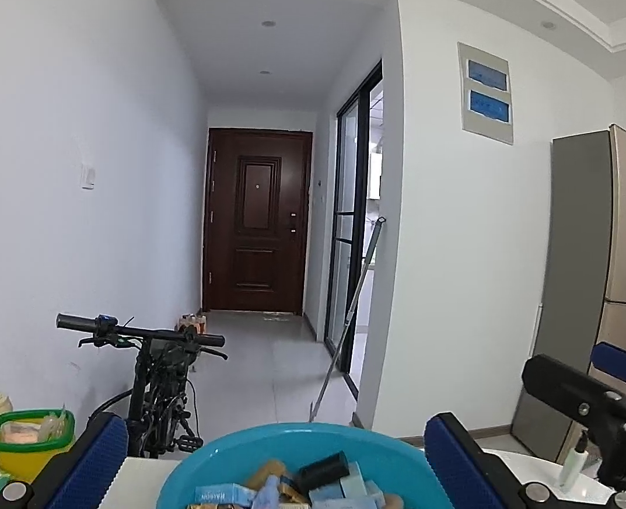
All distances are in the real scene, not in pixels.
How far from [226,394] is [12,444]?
2007 millimetres

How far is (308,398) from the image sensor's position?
2233mm

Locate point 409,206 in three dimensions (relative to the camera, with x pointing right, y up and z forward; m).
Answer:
(0.439, 0.223, 1.585)

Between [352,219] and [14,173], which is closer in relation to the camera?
[14,173]

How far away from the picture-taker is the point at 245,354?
9.766 ft

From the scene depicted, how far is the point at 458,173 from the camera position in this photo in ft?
5.267

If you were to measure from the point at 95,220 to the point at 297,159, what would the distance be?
316.9cm

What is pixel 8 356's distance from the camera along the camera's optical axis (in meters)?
0.644

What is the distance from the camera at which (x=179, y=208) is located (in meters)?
2.784

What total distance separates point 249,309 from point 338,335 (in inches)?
61.07

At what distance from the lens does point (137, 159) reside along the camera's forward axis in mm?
1679

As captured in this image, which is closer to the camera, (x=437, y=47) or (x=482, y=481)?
(x=482, y=481)

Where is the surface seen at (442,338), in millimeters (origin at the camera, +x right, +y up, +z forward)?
(655, -399, 1681)

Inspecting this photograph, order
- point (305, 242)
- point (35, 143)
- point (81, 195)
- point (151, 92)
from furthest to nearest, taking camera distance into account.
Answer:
point (305, 242)
point (151, 92)
point (81, 195)
point (35, 143)

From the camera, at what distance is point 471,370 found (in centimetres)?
173.1

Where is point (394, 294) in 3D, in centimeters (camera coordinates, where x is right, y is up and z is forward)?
(37.4, -17.6, 161.8)

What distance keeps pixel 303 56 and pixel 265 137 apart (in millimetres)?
1558

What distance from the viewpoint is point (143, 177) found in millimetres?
1796

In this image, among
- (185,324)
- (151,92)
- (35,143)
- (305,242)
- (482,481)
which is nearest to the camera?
(482,481)

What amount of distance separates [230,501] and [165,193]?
91.49 inches

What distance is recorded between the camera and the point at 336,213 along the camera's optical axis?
327.8 cm

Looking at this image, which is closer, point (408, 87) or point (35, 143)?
point (35, 143)

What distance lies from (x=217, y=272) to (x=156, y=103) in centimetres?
256.7
